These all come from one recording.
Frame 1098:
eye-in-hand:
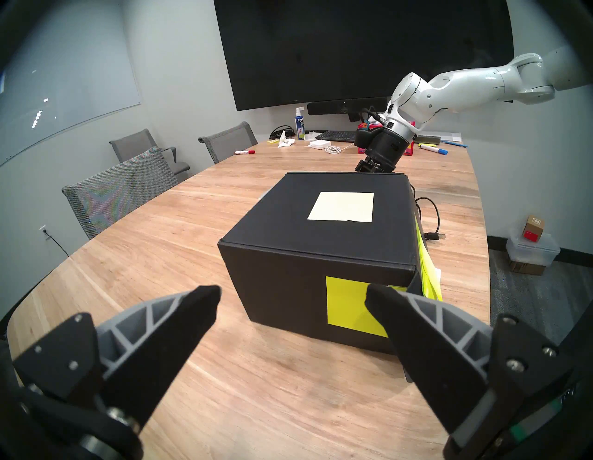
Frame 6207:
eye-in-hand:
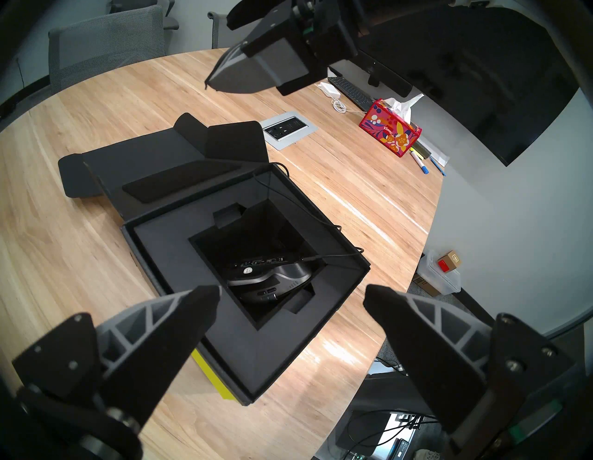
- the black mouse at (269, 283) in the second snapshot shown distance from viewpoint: 26.0cm
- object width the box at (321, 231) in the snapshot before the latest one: 20.8cm
